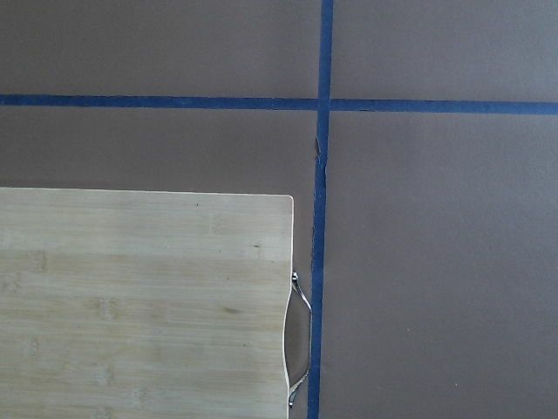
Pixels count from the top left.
Q: Please estimate how far the surface at [293, 374] lies from the surface at [481, 129].
1. 265 mm
2. 163 mm
A: 1. 265 mm
Q: Please report the distance between the lens and the surface at [481, 129].
1. 948 mm
2. 343 mm
3. 1578 mm
4. 570 mm
A: 2. 343 mm
Q: Need depth of the surface at [213, 78] from the camera.
1. 353 mm
2. 117 mm
3. 613 mm
4. 204 mm
A: 1. 353 mm
Q: How far does the camera sit from the surface at [255, 123]?
1. 173 mm
2. 352 mm
A: 2. 352 mm
Q: the camera and the surface at [444, 323] less than 180 mm apart?
1. Yes
2. No
A: 2. No
Q: Find out if the surface at [159, 37] is farther than 800 mm from the camera
1. No
2. Yes
A: 1. No
